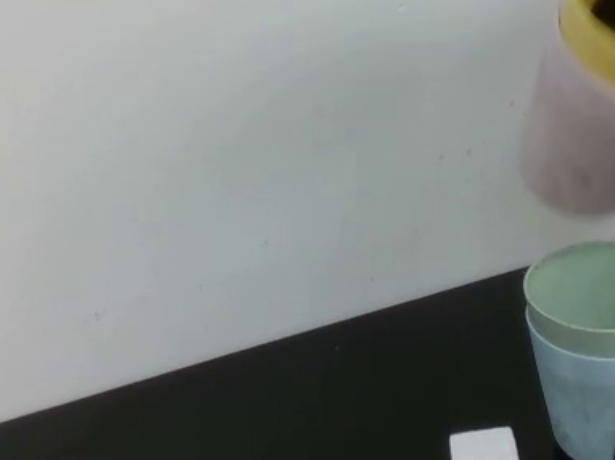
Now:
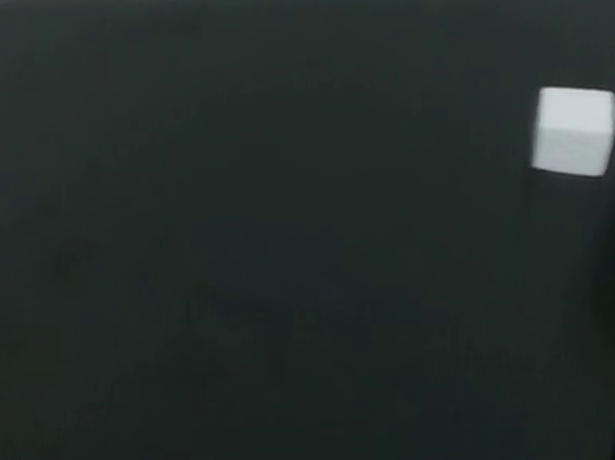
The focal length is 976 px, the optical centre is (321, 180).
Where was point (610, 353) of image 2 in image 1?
out of view
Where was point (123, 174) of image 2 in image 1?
out of view
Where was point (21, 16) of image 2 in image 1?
out of view
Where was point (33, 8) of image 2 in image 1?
out of view
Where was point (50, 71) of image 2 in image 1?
out of view
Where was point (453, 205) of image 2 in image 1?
out of view
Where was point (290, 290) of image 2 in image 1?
out of view
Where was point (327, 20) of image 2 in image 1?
[242, 393]
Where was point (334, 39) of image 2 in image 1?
[252, 414]
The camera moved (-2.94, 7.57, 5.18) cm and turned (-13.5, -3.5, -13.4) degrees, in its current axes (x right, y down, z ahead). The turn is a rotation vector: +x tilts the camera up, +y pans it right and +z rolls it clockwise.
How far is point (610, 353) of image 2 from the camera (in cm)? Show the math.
Same point in image 1: out of view, so can't triangulate
Depth ~ 39.3 cm
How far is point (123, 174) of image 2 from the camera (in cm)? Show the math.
Same point in image 1: out of view, so can't triangulate
Depth ~ 48.5 cm
